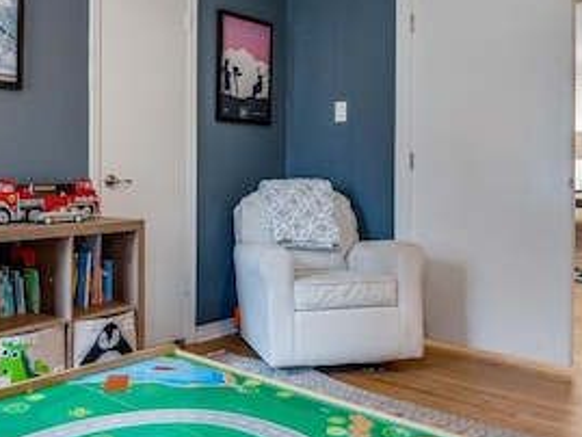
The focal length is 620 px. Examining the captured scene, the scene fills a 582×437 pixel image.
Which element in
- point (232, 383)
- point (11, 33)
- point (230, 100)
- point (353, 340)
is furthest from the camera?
point (230, 100)

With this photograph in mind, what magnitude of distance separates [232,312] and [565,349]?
1.76 metres

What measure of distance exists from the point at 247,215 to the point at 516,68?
161 centimetres

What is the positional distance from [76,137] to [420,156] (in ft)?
6.27

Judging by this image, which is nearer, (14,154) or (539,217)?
(14,154)

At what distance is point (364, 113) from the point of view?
375 centimetres

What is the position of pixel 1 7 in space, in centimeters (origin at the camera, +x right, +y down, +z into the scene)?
(-122, -89, 242)

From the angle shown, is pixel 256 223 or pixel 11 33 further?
pixel 256 223

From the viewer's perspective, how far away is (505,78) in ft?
10.9

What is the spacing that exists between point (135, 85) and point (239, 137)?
842 mm

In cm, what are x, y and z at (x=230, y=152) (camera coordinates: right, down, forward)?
(-37, -40, 365)

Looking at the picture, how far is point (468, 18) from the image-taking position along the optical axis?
3.38 metres

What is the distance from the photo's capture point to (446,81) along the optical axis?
11.4 ft

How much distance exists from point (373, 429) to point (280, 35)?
3.01m

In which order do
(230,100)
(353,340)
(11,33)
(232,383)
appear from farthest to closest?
(230,100) → (353,340) → (11,33) → (232,383)

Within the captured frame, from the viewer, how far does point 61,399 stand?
1560mm

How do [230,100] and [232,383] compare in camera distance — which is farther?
[230,100]

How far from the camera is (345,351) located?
9.72ft

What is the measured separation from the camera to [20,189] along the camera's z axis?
2359 mm

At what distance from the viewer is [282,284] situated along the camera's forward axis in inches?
113

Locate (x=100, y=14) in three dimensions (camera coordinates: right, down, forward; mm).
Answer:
(-926, -992, 2833)

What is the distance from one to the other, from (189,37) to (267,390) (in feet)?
7.31

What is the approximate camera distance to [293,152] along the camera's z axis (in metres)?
4.06
